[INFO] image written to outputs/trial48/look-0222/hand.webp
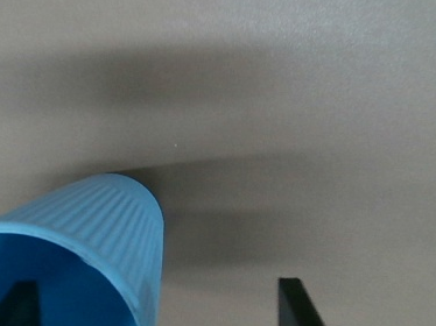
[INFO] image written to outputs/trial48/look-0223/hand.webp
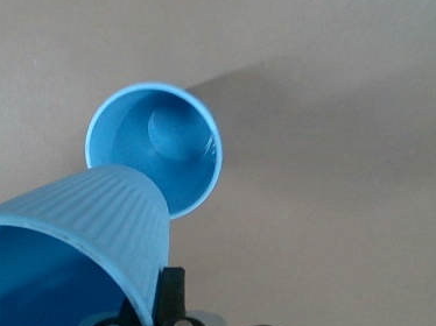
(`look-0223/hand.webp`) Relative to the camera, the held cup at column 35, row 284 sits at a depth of 195 mm.
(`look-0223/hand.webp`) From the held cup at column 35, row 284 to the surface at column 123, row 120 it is 157 mm.
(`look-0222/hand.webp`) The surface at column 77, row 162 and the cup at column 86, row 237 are 107 mm apart.
